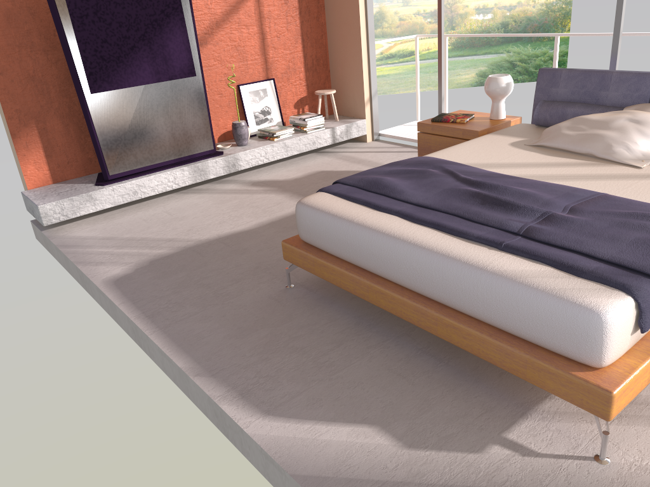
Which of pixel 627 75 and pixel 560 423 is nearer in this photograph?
pixel 560 423

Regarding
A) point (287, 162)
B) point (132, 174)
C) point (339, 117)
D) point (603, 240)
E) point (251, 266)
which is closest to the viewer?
point (603, 240)

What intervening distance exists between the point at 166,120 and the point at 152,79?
37 cm

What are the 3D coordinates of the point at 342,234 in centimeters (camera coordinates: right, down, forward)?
(9, -4, 288)

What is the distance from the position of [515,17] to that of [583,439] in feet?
74.1

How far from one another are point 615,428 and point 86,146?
4726 mm

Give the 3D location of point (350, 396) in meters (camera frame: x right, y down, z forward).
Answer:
(0.11, 0.67, 2.46)

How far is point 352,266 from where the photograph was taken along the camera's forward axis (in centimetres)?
293

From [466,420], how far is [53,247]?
3633 mm

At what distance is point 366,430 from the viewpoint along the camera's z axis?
89.0 inches

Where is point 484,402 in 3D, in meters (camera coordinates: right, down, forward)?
(0.66, 0.66, 2.34)

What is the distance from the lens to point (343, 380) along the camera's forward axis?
2565mm

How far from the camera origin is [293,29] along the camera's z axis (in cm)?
618

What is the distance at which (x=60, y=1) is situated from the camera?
436cm

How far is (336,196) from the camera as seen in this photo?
3160 millimetres

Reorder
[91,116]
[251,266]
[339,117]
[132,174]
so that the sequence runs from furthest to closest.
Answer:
[339,117]
[132,174]
[91,116]
[251,266]

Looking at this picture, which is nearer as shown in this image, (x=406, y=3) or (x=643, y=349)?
(x=643, y=349)

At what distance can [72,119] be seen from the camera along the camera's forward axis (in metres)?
5.01

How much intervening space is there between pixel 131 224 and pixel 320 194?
7.09ft

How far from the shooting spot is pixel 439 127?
455 cm

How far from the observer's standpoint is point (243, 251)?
3.98 meters

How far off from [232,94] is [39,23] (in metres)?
1.89

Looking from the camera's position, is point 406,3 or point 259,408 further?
point 406,3
